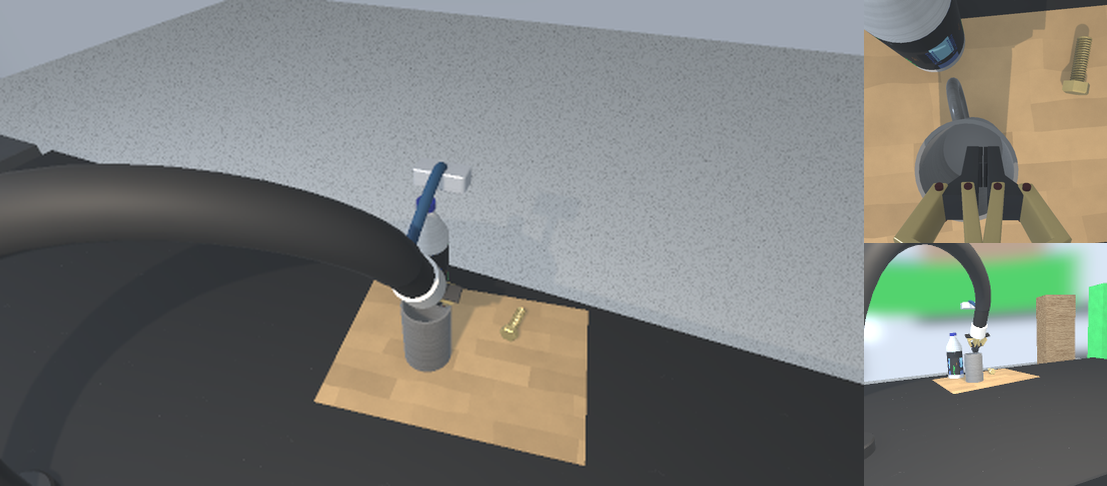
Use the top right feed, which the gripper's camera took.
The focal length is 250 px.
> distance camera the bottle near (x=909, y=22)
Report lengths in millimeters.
Around 143mm
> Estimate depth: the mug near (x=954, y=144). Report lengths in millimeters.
Around 281mm
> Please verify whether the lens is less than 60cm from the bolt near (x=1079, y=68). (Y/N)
Y
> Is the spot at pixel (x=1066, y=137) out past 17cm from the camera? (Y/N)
Y
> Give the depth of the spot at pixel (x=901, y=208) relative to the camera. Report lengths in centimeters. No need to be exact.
Around 29cm
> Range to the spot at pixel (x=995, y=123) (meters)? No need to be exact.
Around 0.28m
